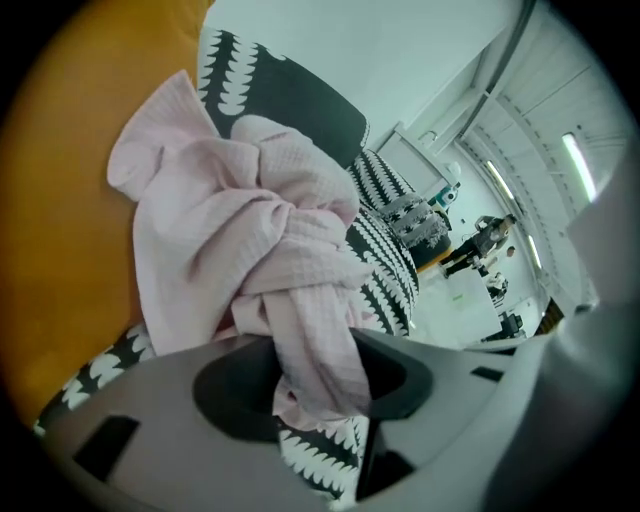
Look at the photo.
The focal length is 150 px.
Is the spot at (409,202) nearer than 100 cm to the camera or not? Yes
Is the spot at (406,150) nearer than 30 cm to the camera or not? No
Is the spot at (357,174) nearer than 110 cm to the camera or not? Yes
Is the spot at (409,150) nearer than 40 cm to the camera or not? No
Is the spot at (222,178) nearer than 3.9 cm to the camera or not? No
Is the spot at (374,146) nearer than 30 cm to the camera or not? No
